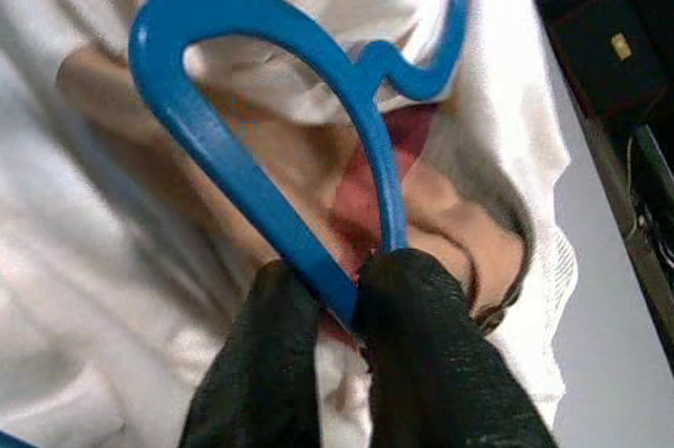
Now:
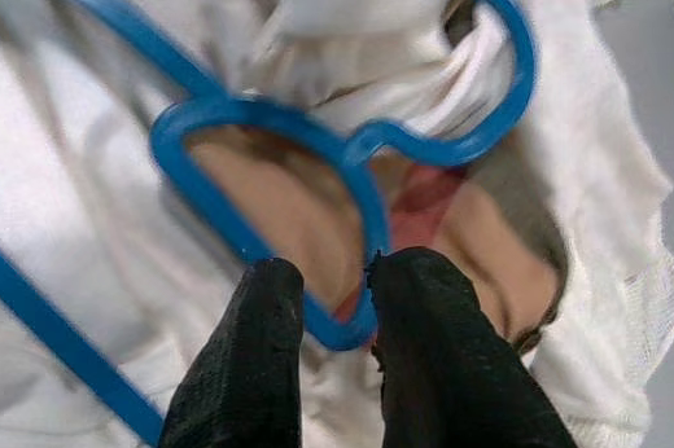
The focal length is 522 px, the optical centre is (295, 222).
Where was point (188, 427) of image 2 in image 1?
on the gripper
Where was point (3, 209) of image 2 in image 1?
out of view
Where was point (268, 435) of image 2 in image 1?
on the gripper
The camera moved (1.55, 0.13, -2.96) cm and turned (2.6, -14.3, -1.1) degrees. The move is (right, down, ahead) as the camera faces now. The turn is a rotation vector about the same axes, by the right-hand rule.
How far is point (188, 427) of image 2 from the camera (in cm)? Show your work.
In image 1: it moves with the camera, so can't triangulate
Depth ≈ 6.2 cm
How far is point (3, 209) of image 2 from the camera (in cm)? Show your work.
In image 1: out of view, so can't triangulate
Depth ≈ 11.5 cm
